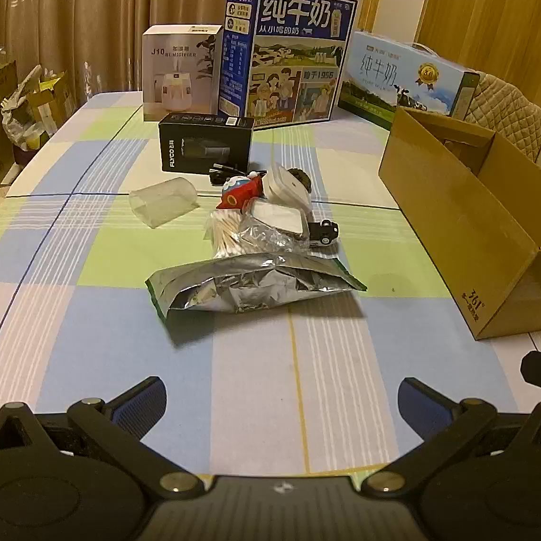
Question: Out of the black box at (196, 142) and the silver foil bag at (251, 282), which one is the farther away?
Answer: black box

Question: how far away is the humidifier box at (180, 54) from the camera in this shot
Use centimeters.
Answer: 48.9

